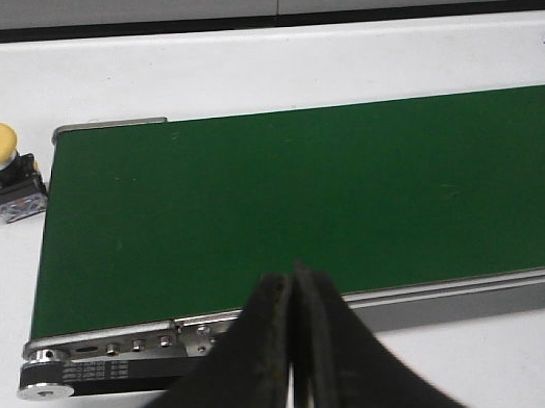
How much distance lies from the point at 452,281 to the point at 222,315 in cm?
13.8

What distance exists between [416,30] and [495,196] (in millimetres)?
271

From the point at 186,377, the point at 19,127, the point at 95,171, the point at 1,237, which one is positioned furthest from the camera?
the point at 19,127

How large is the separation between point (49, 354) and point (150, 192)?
0.112 metres

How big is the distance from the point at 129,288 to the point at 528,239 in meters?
0.246

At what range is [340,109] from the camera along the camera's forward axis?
379 millimetres

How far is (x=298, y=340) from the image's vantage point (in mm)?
110

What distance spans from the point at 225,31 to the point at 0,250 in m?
0.301

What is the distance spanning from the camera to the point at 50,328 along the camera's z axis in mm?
288

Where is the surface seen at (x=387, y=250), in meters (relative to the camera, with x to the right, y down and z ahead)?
(0.071, 0.029, 0.316)

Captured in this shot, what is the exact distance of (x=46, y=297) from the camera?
298mm

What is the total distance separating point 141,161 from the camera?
353mm

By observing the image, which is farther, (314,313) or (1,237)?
(1,237)

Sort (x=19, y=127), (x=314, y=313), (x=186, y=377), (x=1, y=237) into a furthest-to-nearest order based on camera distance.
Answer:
(x=19, y=127) → (x=1, y=237) → (x=314, y=313) → (x=186, y=377)

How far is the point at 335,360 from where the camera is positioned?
77mm

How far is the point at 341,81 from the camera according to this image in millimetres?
498

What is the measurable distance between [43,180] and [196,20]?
0.759 feet

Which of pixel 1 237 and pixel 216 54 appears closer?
pixel 1 237

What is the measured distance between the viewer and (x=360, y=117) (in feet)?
1.235

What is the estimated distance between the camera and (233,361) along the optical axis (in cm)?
7.9

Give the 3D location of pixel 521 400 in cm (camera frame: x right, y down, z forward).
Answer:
(16.2, 12.7, 33.3)

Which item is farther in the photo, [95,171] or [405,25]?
[405,25]

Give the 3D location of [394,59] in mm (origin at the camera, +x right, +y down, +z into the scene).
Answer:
(125, -147, 516)
